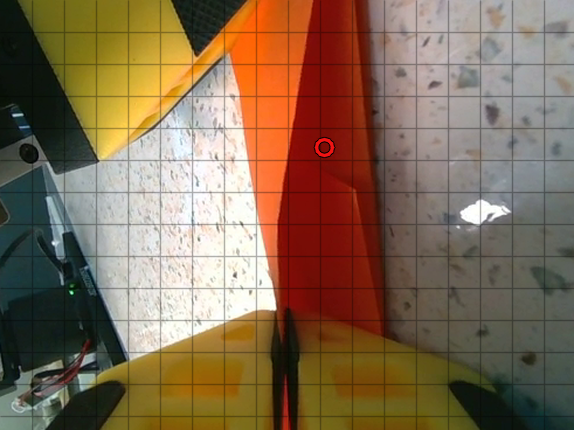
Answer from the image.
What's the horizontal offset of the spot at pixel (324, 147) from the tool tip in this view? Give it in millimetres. right: 7
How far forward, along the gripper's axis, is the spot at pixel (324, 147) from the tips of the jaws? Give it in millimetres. 6
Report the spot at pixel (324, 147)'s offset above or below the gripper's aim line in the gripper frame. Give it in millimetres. up: 39
